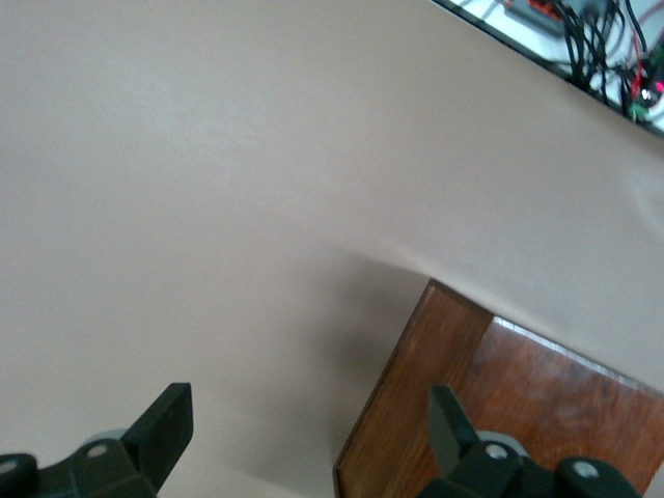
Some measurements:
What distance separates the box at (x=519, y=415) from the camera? 16.7in.
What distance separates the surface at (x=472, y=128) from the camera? 23.6in.
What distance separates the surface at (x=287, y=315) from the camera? 24.0in.
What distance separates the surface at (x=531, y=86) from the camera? 23.6in.
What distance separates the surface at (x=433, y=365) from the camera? 19.0in.
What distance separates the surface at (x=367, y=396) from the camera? 25.0in.
